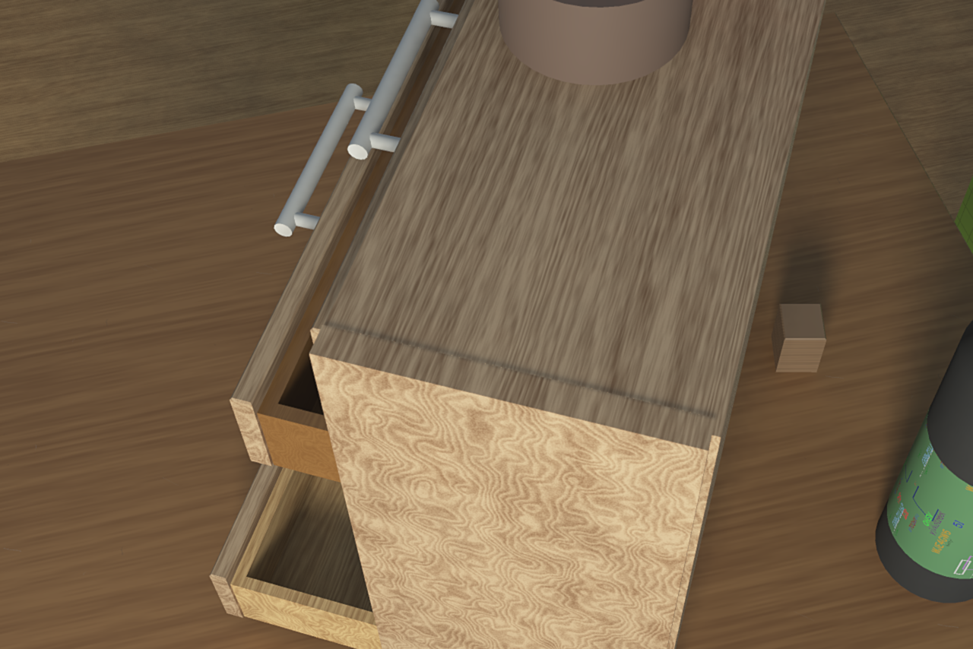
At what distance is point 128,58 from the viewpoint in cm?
235.8

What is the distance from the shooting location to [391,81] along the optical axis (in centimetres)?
70.1

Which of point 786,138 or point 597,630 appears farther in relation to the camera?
point 597,630

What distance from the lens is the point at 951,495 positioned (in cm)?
81.6

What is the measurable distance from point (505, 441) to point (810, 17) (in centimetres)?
27.3

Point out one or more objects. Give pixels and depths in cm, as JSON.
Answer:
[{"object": "block", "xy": [798, 337], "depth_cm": 99.6}]

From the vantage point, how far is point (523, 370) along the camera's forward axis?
0.539 m

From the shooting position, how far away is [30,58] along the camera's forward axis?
2.366 meters

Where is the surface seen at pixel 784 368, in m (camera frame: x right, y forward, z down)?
(0.233, 1.028, 0.035)

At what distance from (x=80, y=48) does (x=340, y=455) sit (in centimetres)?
196.9

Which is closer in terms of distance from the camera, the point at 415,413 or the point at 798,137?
the point at 415,413

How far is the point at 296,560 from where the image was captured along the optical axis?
0.931 meters

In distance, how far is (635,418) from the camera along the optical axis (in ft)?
1.716

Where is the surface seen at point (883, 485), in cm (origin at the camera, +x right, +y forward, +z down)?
(29.3, 97.2, 11.9)

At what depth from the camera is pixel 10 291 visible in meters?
1.104

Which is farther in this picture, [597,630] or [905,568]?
[905,568]

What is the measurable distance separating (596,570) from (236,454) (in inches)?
17.64

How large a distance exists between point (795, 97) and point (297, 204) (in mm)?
291
